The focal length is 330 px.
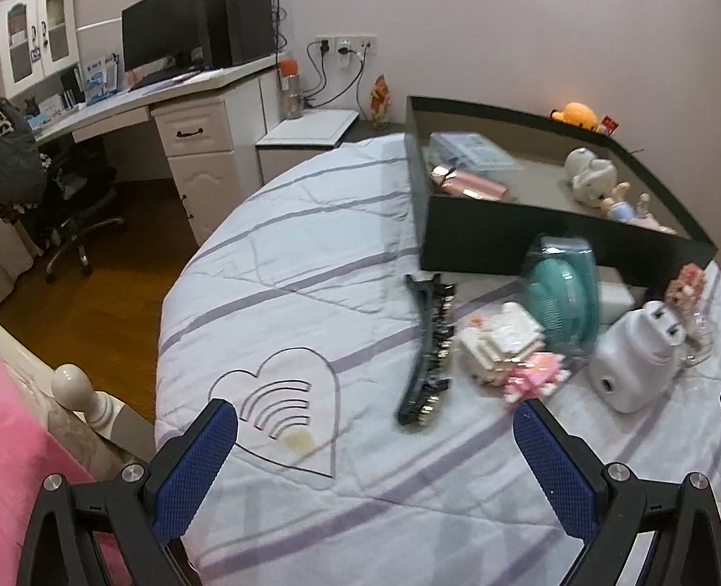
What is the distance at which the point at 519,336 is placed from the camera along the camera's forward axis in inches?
5.72

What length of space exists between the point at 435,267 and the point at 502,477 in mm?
132

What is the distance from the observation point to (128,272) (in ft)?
4.16

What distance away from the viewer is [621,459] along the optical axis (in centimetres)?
11.6

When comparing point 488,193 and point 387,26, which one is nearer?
point 488,193

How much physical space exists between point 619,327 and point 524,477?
9.7 centimetres

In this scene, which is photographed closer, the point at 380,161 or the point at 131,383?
the point at 380,161

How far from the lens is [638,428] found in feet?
0.41

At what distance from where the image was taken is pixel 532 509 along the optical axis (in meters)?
0.11

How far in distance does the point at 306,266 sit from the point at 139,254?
5.060 feet

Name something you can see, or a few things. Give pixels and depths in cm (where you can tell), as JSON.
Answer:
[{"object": "black shallow box", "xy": [505, 244], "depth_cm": 19.0}, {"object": "office chair", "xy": [56, 187]}, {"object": "monitor", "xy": [164, 41]}, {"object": "black hair clip", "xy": [429, 350], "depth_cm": 15.9}, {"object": "white bedpost", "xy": [75, 382]}]

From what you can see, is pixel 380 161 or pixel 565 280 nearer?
pixel 565 280

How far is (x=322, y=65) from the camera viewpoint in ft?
3.78

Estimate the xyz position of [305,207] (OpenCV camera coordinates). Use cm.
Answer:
(-4.4, -6.8, 25.7)

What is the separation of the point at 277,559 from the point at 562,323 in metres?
0.17

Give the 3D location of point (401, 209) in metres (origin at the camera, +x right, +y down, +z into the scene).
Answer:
(0.032, -0.067, 0.259)

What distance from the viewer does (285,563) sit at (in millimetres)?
97

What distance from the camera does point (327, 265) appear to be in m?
0.21
